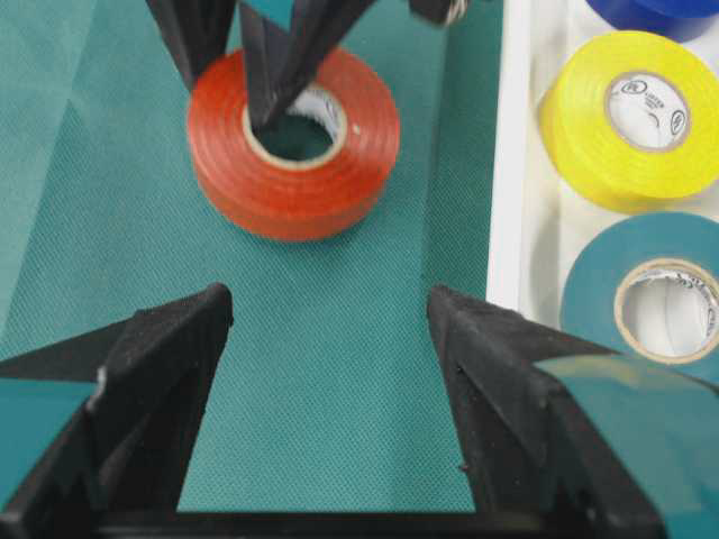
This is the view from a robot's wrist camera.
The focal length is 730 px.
Where along the depth axis is the spot at (527, 355), counting from the camera?
1. 7.9 inches
2. 4.1 inches
3. 1.1 inches
4. 2.1 inches
=> 2
Along the viewing direction, how far away is the spot at (89, 378)?
1. 7.7 inches
2. 3.7 inches
=> 2
How far is the spot at (29, 208) away from the spot at (495, 320)?
1. 7.7 inches
2. 5.2 inches
3. 11.3 inches
4. 16.8 inches
=> 1
Out of the spot at (29, 208) and the spot at (495, 320), which one is the farther away?
1. the spot at (29, 208)
2. the spot at (495, 320)
=> 1
Need depth of the spot at (181, 302) from the camera.
1. 5.4 inches
2. 2.7 inches
=> 1
Estimate depth: the spot at (653, 294).
1. 5.4 inches
2. 10.8 inches
3. 7.6 inches
=> 2
Could you check if the spot at (316, 496) is closer to the camera than 5 inches?
1. Yes
2. No
=> 2
